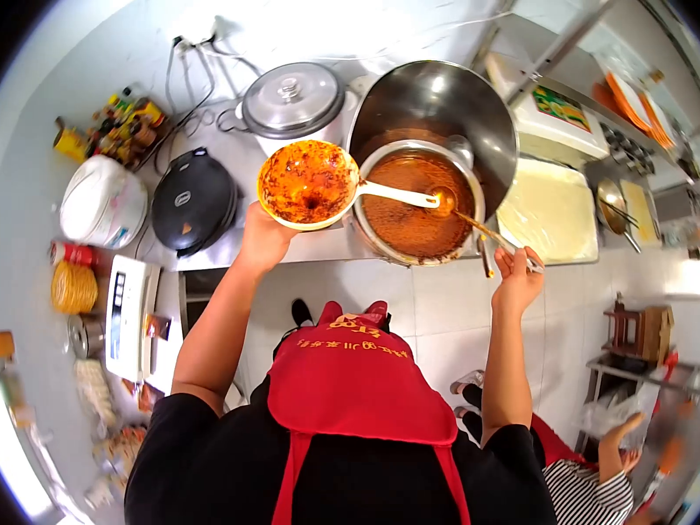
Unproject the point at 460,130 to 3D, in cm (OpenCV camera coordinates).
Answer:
(29.4, -36.2, 62.4)

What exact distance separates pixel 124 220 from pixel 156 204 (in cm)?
11.9

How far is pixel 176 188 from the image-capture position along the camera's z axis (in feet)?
2.054

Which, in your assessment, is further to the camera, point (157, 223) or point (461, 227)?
point (157, 223)

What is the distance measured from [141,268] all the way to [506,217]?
107.6 centimetres

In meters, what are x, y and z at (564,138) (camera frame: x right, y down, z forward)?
(0.611, -0.375, 0.529)

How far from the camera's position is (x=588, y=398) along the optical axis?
1465 mm

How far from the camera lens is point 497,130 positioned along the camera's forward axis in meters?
0.566

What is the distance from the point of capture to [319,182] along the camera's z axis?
1.056 ft

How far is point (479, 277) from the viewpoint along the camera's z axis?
5.344 ft

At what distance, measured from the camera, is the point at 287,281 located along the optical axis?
143.7 cm

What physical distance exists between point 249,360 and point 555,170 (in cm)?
171.8

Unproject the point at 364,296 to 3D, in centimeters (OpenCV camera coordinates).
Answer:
(7.7, 18.2, 143.9)

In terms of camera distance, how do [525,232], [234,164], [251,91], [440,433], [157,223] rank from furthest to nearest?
1. [234,164]
2. [525,232]
3. [157,223]
4. [251,91]
5. [440,433]

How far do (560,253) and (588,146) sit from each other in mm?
382

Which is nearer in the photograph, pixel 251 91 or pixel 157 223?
pixel 251 91

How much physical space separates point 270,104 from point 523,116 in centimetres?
65.7

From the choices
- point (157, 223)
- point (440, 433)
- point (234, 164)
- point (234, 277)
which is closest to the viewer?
point (440, 433)

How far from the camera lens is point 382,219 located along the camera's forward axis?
556 mm

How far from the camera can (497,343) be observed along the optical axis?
38.8 centimetres

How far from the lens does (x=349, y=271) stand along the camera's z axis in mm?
1471

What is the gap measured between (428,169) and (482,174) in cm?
20.6
